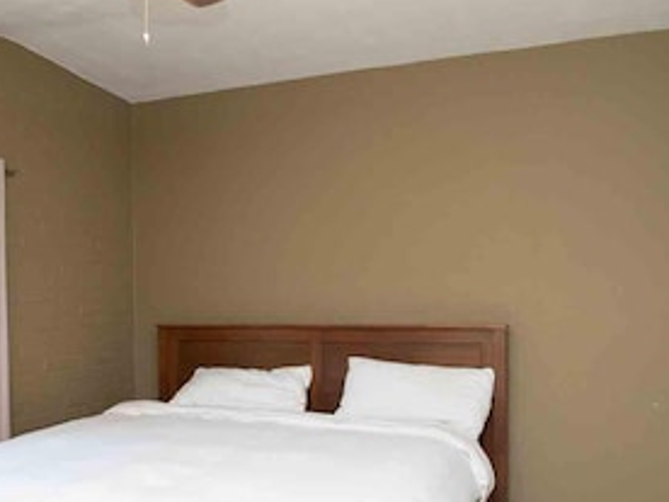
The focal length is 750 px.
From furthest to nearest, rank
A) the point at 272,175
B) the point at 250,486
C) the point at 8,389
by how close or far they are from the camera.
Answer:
the point at 272,175 > the point at 8,389 > the point at 250,486

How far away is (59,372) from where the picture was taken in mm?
3928

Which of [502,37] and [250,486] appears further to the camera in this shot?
[502,37]

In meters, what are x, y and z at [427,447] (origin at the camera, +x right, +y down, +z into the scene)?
(0.36, 0.76, 2.89)

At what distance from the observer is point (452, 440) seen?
305 cm

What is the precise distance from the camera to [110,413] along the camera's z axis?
3608 millimetres

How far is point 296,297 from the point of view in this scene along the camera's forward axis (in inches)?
165

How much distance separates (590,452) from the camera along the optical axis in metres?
3.59

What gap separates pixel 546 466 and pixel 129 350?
2.49m

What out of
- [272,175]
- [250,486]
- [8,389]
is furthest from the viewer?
[272,175]

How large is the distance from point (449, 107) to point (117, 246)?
2085 millimetres

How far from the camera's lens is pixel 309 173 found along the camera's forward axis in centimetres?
422

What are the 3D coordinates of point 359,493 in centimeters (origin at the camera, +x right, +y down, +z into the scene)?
(7, 73, 223)

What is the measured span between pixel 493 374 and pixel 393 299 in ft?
2.20

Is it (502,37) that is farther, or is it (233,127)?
(233,127)

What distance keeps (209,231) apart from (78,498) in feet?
8.02

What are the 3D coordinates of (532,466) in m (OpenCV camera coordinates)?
(0.96, 1.06, 3.67)

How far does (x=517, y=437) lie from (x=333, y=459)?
1399 millimetres

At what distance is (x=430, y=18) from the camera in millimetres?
3520

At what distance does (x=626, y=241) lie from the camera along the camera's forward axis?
3603mm

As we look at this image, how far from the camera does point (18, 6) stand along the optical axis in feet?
10.6

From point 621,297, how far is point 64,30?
9.62 ft

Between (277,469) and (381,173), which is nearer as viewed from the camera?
(277,469)
